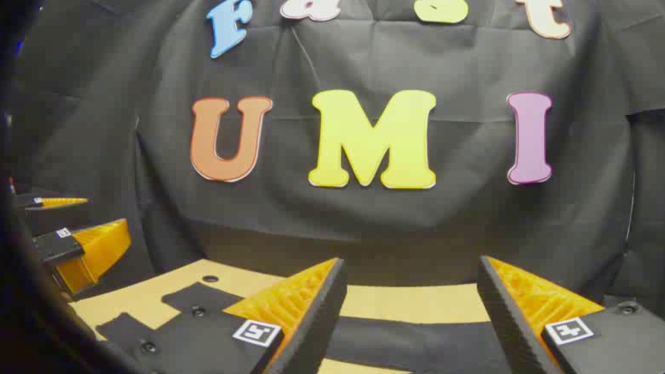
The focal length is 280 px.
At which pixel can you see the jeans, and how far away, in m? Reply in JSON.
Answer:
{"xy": [409, 348], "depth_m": 0.450}

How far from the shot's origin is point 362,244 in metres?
0.763

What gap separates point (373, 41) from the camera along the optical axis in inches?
27.36

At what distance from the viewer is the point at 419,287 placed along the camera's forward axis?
761 mm

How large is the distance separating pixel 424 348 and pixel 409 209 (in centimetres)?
41.2

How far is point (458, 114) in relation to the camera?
66.4 centimetres

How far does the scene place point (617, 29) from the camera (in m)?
0.429

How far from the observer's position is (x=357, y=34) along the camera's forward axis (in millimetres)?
700

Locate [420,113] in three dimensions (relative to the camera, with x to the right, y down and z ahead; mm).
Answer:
(231, -223, 682)

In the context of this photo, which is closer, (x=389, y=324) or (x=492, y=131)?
(x=389, y=324)

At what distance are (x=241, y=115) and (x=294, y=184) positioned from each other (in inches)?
11.15

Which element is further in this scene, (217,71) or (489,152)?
(217,71)

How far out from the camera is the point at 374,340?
0.501m

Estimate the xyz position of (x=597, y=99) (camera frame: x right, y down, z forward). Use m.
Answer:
(0.874, -0.311, 0.551)

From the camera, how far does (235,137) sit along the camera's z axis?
0.778 meters

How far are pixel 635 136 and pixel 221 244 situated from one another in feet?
4.897

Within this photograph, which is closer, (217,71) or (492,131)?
(492,131)

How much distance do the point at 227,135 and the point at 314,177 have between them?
30.5 cm
